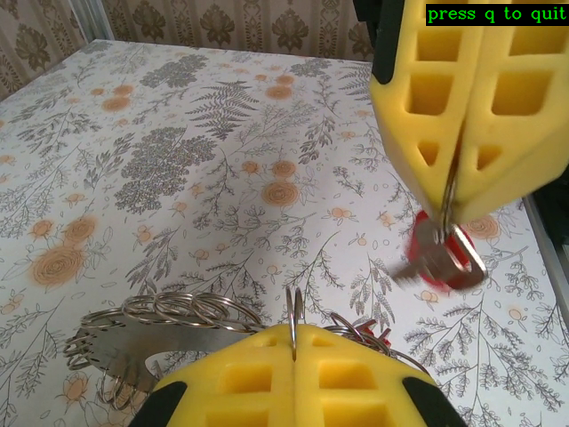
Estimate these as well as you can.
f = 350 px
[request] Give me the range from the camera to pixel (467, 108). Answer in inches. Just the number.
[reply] 3.2
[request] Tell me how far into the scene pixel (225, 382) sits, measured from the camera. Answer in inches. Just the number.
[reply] 2.8
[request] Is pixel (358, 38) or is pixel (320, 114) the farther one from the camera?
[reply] pixel (358, 38)
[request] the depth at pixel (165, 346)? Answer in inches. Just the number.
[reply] 4.8
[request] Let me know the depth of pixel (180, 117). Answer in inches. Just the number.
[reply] 18.7
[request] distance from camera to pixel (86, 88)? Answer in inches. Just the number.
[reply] 21.1
